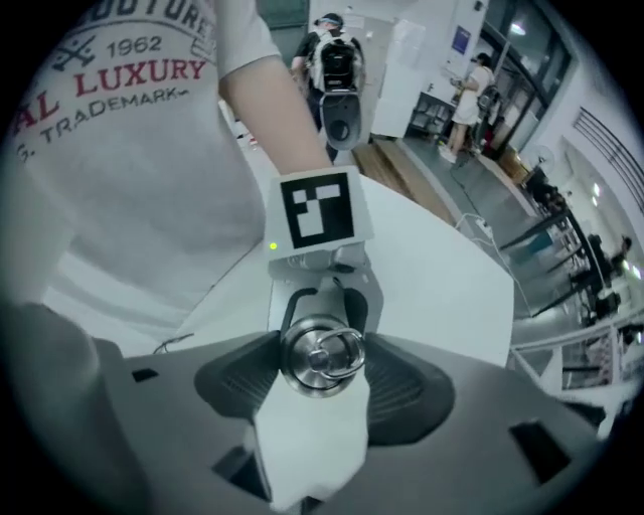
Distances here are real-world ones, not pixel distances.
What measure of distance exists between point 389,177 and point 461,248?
1.514 m

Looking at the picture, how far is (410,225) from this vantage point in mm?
312

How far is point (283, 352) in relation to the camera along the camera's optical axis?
0.338 feet

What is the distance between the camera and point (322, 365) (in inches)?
3.35

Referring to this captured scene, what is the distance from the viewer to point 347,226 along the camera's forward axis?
118 mm

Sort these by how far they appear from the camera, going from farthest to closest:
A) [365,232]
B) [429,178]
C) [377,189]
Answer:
[429,178] → [377,189] → [365,232]

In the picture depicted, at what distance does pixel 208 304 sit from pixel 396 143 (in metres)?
2.759

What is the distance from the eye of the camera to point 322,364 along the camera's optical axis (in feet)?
0.280

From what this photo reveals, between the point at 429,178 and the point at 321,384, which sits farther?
the point at 429,178

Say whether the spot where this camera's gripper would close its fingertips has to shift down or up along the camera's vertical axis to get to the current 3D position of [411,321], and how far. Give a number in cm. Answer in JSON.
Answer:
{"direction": "down", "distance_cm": 5.2}

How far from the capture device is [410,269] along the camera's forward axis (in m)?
0.263

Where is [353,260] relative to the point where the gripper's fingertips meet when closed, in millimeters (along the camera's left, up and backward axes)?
(-32, 52, -19)

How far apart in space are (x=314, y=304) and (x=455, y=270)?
302 millimetres

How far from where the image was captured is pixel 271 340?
3.95 inches

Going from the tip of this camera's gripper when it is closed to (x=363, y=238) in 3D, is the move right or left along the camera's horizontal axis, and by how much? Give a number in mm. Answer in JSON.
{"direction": "right", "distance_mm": 40}

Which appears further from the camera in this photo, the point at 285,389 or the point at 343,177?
the point at 285,389

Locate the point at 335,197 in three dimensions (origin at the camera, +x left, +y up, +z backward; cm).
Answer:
(-0.9, 4.6, -11.0)

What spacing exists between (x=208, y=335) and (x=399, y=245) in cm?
38.6

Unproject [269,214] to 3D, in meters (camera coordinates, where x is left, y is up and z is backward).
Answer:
(0.042, 0.033, -0.108)

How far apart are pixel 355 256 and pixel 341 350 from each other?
0.073m

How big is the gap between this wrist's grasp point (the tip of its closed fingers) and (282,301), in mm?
56

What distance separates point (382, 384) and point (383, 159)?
2214 millimetres

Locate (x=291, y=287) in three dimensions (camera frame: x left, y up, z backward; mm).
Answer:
(33, -29, -148)

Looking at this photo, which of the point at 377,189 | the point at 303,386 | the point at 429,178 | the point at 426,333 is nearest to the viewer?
the point at 303,386

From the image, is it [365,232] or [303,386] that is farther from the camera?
[365,232]

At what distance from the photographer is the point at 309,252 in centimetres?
13.3

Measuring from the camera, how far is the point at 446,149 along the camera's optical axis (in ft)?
5.750
